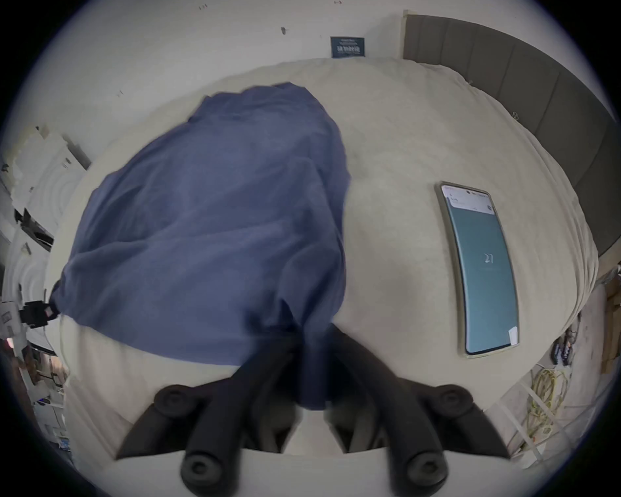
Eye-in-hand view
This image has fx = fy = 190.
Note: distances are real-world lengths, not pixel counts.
Q: How long would a straight line from point (402, 147) to point (457, 146) be?
A: 3.8 inches
Q: How long would a straight line from point (453, 364) to point (459, 177) be?
A: 7.5 inches
Q: Between point (310, 104) and point (308, 181), what's the distance?
A: 6.5 inches
Q: Report the depth value at point (308, 181).
A: 6.2 inches
